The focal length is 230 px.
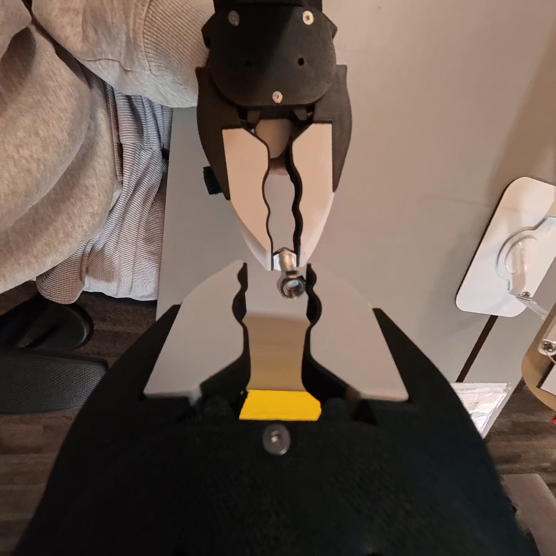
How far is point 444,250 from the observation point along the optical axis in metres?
0.377

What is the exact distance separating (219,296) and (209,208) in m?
0.226

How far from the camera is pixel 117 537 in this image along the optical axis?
0.038 m

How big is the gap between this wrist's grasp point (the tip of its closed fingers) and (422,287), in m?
0.347

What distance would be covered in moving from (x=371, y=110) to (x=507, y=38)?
0.191 metres

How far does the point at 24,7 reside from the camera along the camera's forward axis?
0.603 feet

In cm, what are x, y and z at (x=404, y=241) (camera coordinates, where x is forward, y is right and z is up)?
(35.9, 19.5, 5.6)

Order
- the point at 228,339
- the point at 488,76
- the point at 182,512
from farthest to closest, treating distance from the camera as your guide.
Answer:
the point at 488,76 → the point at 228,339 → the point at 182,512

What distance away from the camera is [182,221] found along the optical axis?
0.959 ft

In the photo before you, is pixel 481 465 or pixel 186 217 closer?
pixel 481 465

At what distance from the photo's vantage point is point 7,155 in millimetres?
181

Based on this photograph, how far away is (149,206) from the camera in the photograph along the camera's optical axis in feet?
1.152

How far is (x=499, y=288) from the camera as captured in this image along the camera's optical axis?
418mm

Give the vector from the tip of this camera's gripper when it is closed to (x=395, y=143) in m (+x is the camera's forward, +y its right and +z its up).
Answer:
(0.163, 0.155, 0.171)

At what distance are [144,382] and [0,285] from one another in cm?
24.8

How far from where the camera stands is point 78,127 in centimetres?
22.7

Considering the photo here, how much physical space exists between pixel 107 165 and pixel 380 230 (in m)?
0.360

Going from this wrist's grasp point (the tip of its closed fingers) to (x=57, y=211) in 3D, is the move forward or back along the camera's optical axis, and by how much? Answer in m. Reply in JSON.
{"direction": "forward", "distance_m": 0.090}

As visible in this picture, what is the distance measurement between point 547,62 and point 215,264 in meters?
0.516

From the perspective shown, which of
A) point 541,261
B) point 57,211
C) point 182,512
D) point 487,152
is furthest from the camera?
point 541,261

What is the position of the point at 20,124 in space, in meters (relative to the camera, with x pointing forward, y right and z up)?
(0.193, -0.213, 0.127)

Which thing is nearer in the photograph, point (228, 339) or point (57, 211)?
point (228, 339)

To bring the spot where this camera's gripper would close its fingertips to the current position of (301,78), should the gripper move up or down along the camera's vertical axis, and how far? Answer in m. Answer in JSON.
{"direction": "up", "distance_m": 0.108}

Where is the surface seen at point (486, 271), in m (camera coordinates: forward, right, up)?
(0.400, 0.357, 0.012)

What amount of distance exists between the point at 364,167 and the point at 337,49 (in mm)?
130

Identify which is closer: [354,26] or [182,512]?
[182,512]

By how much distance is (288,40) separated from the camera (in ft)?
0.427
